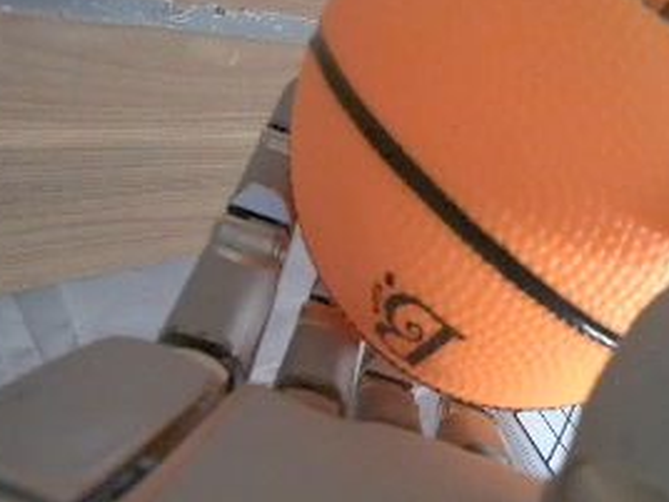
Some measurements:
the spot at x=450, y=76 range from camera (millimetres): 92
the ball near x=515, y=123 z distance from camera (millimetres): 87
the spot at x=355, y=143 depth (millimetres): 102
